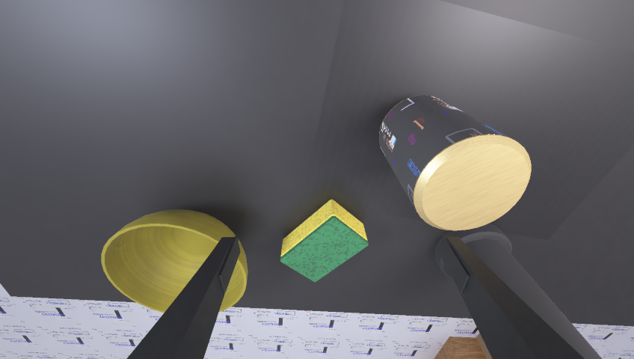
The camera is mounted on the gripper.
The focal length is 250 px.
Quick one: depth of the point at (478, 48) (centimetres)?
22.0
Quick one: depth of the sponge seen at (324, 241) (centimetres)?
28.4
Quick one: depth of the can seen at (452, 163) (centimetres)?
15.2
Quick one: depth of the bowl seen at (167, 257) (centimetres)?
32.7
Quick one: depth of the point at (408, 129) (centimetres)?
19.6
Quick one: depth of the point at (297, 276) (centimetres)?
36.9
